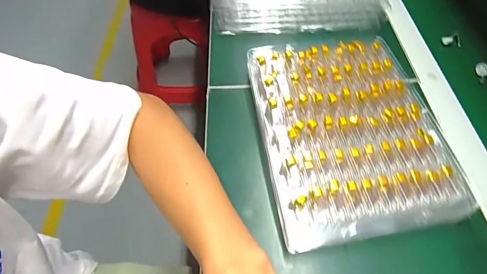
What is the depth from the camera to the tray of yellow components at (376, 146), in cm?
40.6
